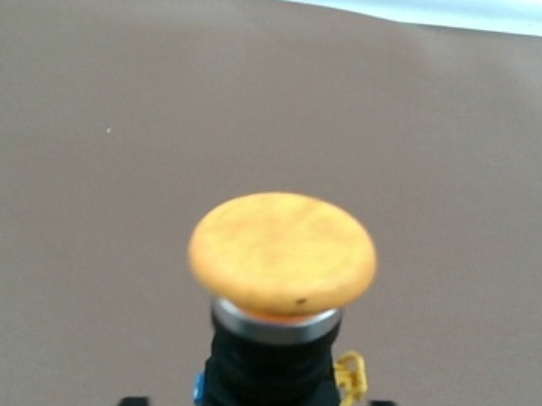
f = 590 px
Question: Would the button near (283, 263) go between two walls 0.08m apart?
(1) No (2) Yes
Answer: (2) Yes

